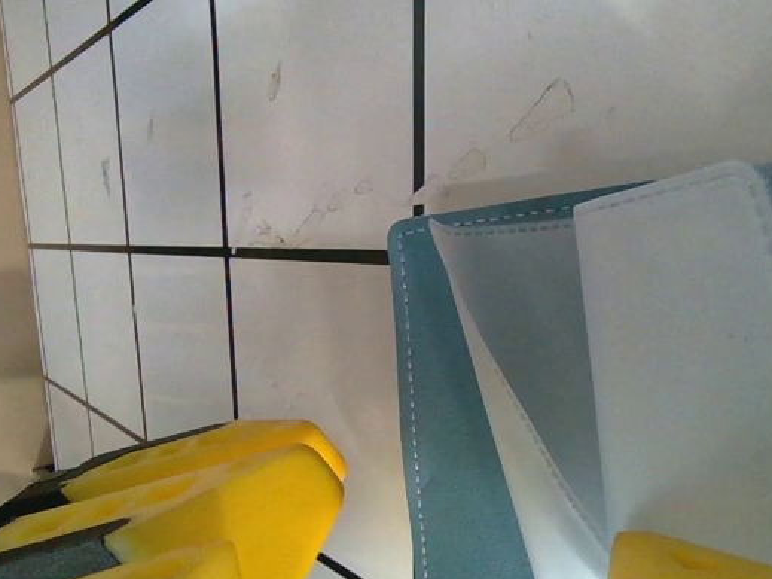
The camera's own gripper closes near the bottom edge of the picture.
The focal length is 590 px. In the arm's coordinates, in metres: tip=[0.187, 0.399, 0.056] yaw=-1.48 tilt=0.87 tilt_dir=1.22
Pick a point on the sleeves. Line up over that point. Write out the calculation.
Sleeves: pixel (707, 392)
Going straight down, the gripper lands at: (538, 513)
Error right in the image ≈ 0.031 m
Error up in the image ≈ 0.027 m
Image right, in the arm's axes = (cos(yaw), sin(yaw)) = (cos(-1.48), sin(-1.48)) = (0.091, -0.996)
Image up, in the arm's axes = (-sin(yaw), cos(yaw)) = (0.996, 0.091)
Move = error right × image right + error up × image up = 0.031 × (0.091, -0.996) + 0.027 × (0.996, 0.091) = (0.030, -0.028) m
New position = tip + move = (0.187, 0.399) + (0.030, -0.028) = (0.217, 0.371) m
Length of the move = √(0.030² + (-0.028)²) = 0.041 m
Lined up already (within 0.02 m)? 0.041 ≥ 0.02, so no
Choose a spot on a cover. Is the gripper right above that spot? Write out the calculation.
Cover: pixel (446, 509)
Going straight down, the gripper lands at: (538, 513)
Error right in the image ≈ -0.027 m
Error up in the image ≈ -0.008 m
Image right, in the arm's axes = (cos(yaw), sin(yaw)) = (cos(-1.48), sin(-1.48)) = (0.091, -0.996)
Image up, in the arm's axes = (-sin(yaw), cos(yaw)) = (0.996, 0.091)
Move = error right × image right + error up × image up = -0.027 × (0.091, -0.996) + (-0.008) × (0.996, 0.091) = (-0.010, 0.026) m
New position = tip + move = (0.187, 0.399) + (-0.010, 0.026) = (0.177, 0.425) m
Length of the move = √((-0.010)² + 0.026²) = 0.028 m
Lined up (within 0.02 m)? 0.028 ≥ 0.02, so no
